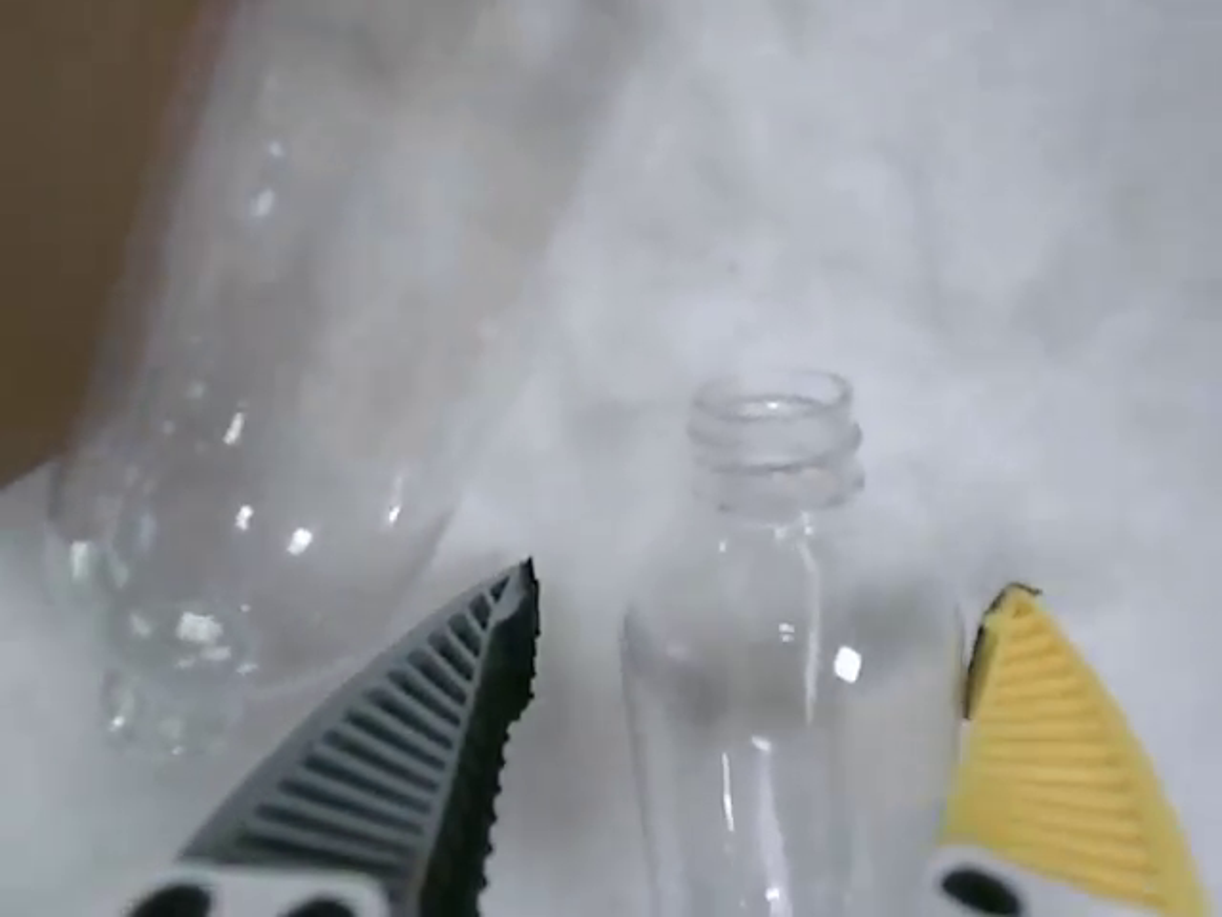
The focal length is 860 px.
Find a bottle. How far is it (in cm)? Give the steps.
Location: (795, 640)
Edges: (623, 642), (961, 642)
Apparent span = 961 - 623 = 338 px
Real span ~ 4.9 cm
Distance = focal length * real span / apparent span = 860 * 4.9 / 338 = 12.5 cm
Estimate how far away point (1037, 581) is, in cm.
12.6
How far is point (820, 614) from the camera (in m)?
0.12
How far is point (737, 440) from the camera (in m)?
0.12
